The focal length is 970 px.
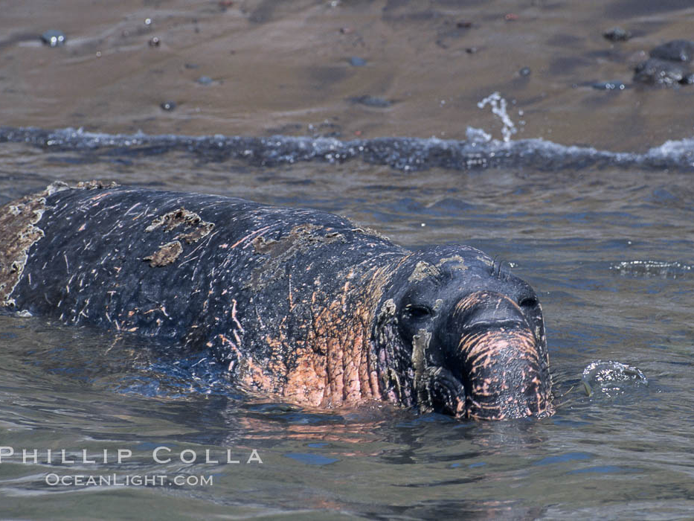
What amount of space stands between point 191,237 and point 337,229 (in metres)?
0.88

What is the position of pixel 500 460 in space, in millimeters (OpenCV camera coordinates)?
(610, 791, 3831)

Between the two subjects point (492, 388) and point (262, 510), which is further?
point (492, 388)

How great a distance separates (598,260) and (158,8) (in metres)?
11.9

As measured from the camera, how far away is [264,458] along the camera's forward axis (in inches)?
153

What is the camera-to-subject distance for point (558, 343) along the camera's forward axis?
595cm

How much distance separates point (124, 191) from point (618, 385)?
11.3ft

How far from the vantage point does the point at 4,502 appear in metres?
3.30

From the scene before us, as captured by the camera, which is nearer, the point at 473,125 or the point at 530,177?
the point at 530,177

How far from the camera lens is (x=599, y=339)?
20.0 ft

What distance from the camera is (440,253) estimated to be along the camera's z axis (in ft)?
15.1

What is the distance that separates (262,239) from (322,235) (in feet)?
1.11

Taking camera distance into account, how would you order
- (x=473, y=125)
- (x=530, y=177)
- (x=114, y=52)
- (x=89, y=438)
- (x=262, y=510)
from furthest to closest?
(x=114, y=52), (x=473, y=125), (x=530, y=177), (x=89, y=438), (x=262, y=510)

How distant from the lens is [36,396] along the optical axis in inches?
187

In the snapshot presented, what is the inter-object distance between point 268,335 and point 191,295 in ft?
2.11

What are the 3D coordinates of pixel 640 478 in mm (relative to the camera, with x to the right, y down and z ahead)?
(1102, 821, 3633)

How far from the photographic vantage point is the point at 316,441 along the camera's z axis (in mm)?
4181

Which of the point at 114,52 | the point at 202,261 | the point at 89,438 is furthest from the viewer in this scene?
the point at 114,52

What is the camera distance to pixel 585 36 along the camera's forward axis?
15.5 metres

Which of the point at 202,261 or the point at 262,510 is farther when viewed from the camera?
the point at 202,261

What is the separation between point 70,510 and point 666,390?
10.3 feet

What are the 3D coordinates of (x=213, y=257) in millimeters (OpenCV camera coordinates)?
(-751, -15, 5444)

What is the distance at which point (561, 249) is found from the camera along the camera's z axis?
8.45 meters
